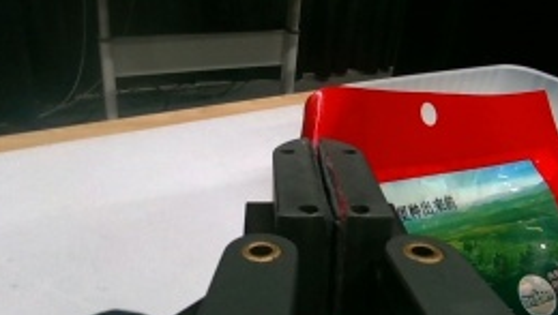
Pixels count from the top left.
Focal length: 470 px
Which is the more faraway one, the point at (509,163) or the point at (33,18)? The point at (33,18)
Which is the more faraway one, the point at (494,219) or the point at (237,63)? The point at (237,63)
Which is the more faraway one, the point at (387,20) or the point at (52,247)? The point at (387,20)
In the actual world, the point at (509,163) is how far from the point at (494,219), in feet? 0.1 ft
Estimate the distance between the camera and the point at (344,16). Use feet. 8.0 ft
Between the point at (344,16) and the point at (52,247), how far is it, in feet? 7.6 ft
